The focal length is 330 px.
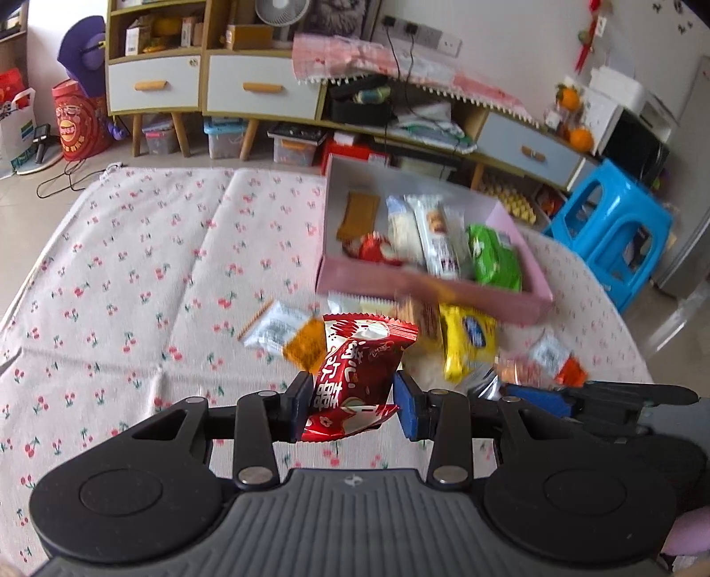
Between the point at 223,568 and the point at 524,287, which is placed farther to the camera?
the point at 524,287

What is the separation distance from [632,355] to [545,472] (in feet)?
1.525

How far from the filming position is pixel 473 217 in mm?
442

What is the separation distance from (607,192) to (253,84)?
1140mm

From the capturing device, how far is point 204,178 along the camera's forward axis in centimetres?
37.0

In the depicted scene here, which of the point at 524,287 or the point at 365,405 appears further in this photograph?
the point at 524,287

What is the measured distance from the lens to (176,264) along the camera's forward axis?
0.898 ft

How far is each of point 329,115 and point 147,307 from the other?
911 mm

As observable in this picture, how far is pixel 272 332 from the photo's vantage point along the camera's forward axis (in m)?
0.237

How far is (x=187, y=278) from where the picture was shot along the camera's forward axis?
0.267m

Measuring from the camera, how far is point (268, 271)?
0.293 meters

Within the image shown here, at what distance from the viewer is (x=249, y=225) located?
1.079ft

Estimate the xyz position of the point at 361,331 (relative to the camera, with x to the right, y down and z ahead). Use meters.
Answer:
(0.004, 0.014, 0.150)

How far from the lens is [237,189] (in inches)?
14.36

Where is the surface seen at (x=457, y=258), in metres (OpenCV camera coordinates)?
(0.104, -0.042, 0.314)

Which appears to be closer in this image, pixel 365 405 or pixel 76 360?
pixel 365 405

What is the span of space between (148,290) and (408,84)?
3.359 feet

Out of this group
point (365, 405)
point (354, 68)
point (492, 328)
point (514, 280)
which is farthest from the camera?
point (354, 68)

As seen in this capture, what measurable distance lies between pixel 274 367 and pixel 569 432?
0.201 m

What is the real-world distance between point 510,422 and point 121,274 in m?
0.315

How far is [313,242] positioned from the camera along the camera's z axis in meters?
0.332

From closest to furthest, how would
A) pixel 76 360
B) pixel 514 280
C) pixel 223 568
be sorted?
pixel 223 568
pixel 76 360
pixel 514 280

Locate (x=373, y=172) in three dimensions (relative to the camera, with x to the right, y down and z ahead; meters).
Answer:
(0.027, -0.163, 0.394)
